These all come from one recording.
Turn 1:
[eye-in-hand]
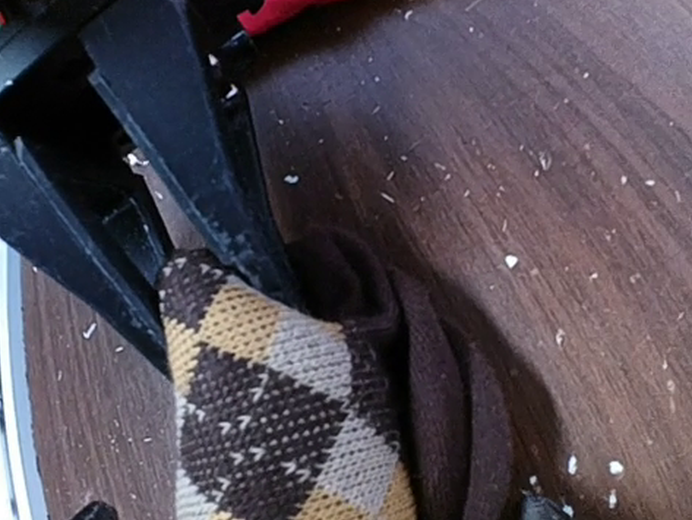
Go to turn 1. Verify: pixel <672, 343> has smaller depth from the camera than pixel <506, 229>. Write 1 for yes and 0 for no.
1
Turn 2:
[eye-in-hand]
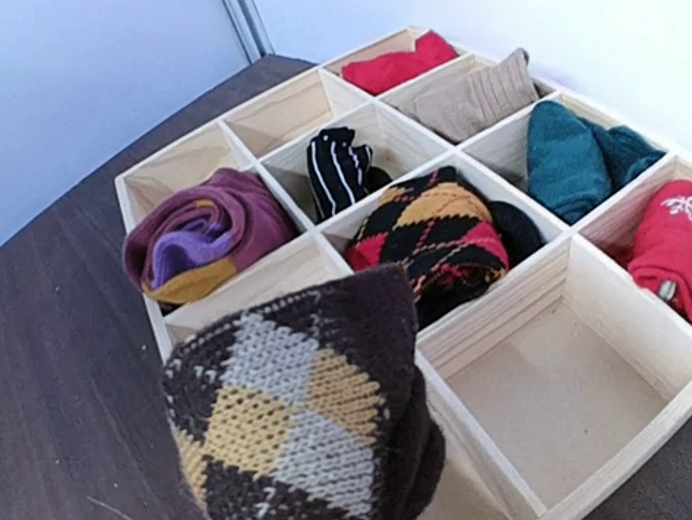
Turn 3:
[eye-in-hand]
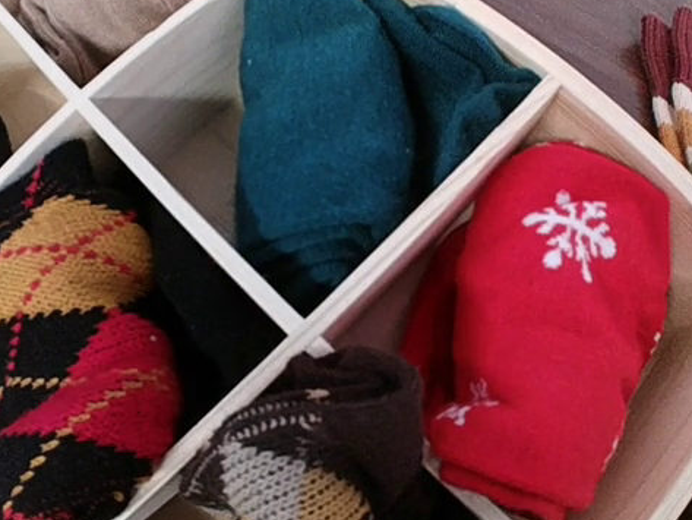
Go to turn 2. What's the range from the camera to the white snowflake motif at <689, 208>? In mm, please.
Approx. 189 mm
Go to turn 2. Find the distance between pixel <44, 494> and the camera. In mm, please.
Approx. 229 mm
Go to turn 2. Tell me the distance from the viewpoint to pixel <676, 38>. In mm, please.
Approx. 217 mm
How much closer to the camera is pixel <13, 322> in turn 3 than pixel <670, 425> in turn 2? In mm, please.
47 mm
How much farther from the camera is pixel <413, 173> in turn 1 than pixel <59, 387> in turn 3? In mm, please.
47 mm
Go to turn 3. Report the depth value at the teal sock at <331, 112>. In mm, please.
Approx. 110 mm
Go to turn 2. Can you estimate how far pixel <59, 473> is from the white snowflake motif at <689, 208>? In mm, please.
Approx. 358 mm
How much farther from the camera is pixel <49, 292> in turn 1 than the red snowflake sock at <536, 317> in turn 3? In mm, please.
105 mm
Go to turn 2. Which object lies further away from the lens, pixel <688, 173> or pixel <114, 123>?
Pixel <114, 123>
